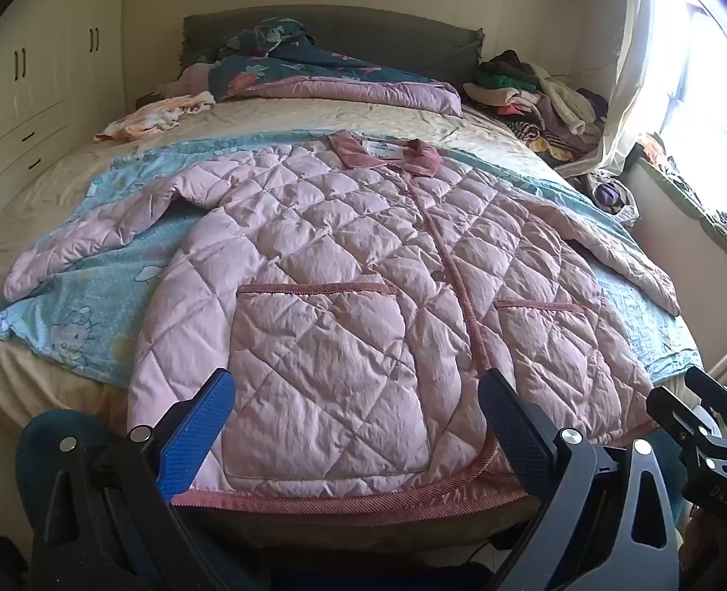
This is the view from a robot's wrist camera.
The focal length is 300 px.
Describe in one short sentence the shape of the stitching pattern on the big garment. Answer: The stitching forms a grid of diamond shapes.
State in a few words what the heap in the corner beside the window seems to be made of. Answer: Fabric, like piled-up clothes.
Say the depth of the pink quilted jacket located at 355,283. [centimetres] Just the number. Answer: 27
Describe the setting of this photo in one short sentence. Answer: It is a bedroom with a bed, white cabinets and a bright window.
